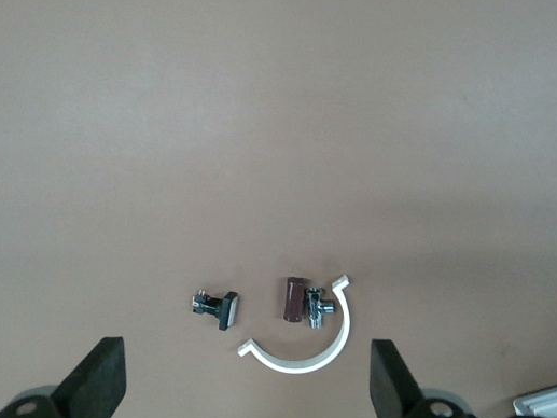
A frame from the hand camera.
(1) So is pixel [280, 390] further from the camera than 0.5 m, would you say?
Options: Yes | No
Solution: Yes
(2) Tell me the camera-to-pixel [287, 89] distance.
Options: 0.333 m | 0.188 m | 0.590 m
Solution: 0.590 m
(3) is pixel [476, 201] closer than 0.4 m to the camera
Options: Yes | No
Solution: No
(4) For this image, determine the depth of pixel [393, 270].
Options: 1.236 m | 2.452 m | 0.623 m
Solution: 0.623 m
